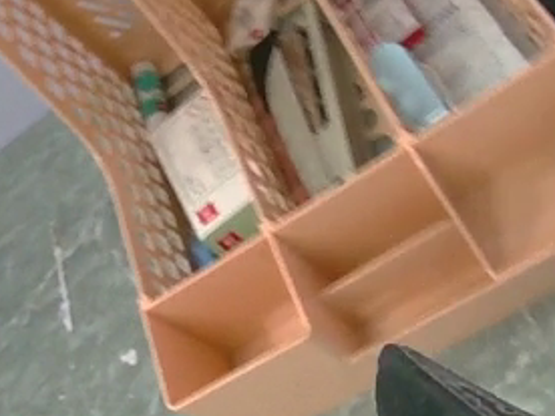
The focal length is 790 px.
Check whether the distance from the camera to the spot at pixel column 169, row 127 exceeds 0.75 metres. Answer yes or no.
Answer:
no
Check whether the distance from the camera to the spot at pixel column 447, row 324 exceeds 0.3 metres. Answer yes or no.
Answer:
yes
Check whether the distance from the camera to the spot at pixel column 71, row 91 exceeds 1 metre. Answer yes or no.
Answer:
no
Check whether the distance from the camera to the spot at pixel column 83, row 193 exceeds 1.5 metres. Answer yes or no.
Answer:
no
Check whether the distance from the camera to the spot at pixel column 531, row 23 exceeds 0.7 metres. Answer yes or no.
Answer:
no
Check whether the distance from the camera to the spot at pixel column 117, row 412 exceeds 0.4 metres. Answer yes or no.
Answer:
yes
